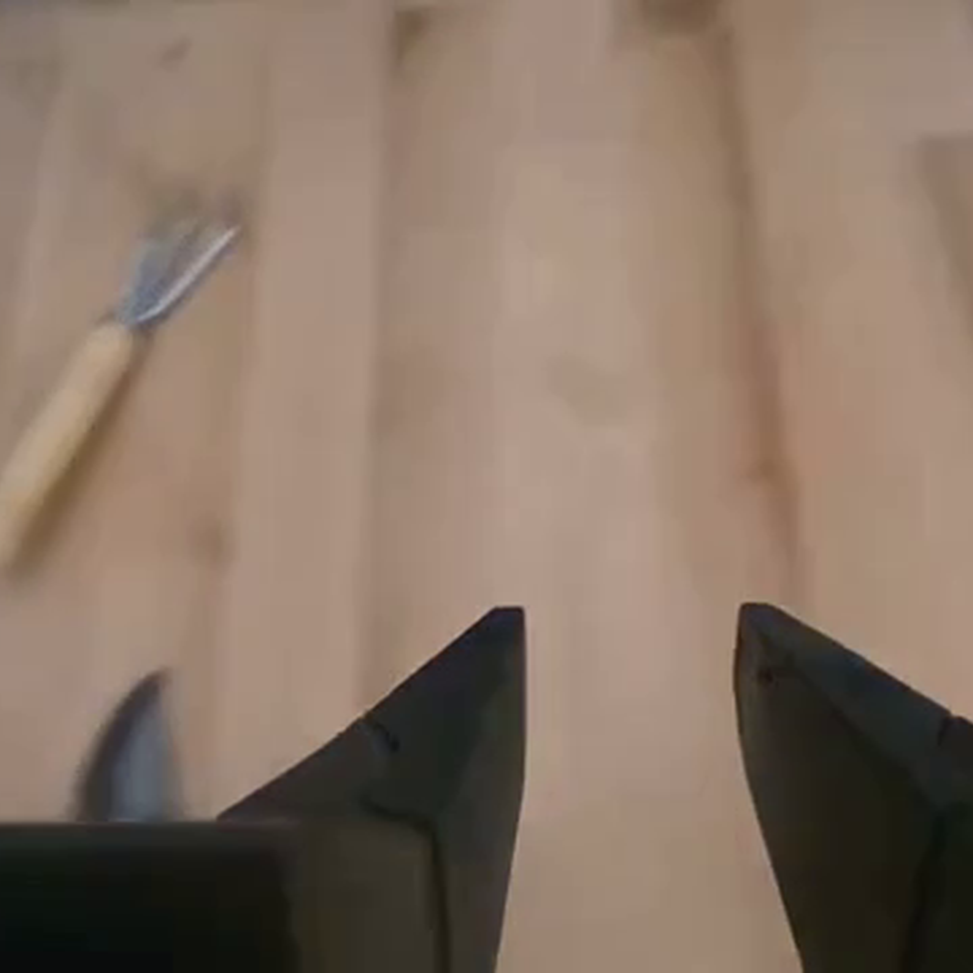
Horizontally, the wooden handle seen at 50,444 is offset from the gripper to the left.
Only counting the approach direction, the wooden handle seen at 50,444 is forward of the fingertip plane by 18.3cm.
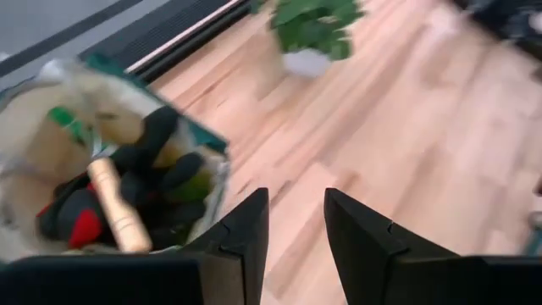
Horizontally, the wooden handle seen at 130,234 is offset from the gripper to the left.
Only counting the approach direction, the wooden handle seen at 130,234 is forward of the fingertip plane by 6.6cm.
